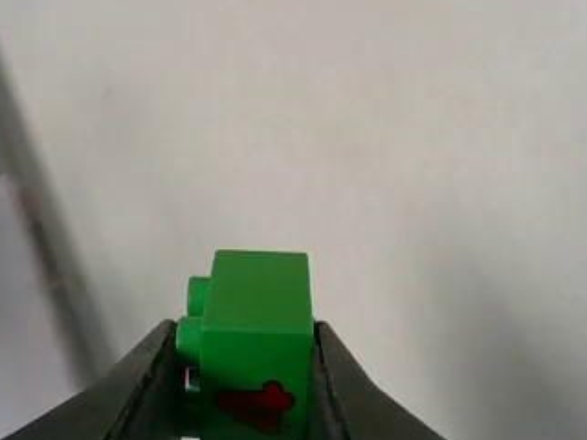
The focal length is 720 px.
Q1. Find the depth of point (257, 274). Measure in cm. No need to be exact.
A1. About 14 cm.

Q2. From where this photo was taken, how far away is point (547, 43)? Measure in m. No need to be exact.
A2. About 0.27 m.

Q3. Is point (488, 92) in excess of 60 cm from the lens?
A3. No.

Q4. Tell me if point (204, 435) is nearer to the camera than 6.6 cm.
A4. No.

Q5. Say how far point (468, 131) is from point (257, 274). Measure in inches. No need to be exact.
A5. About 7 in.

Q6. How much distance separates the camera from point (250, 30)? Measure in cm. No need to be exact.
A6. About 36 cm.

